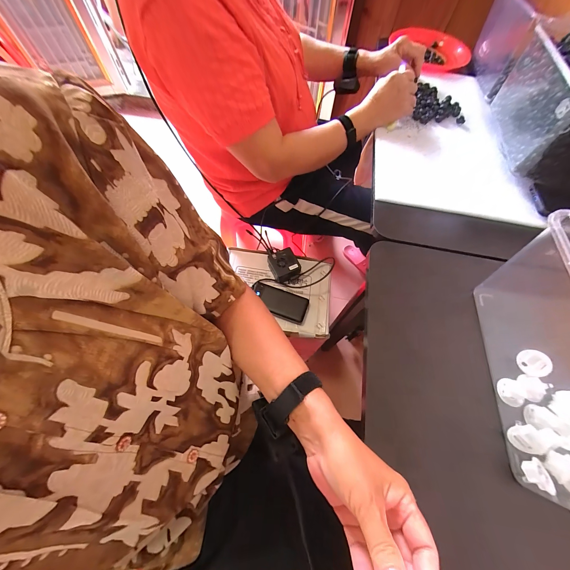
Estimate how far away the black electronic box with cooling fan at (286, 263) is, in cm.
68.8
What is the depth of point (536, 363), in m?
0.307
